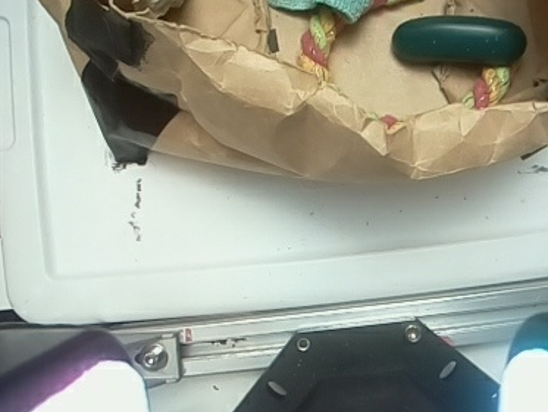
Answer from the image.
1. Please estimate the real-world length of the pickle, taking its longest visible dimension.
[1] 26 centimeters
[2] 8 centimeters
[3] 12 centimeters
[4] 17 centimeters
[2] 8 centimeters
2. How wide is the pickle from the gripper's point of view?
[1] 1 centimeter
[2] 3 centimeters
[2] 3 centimeters
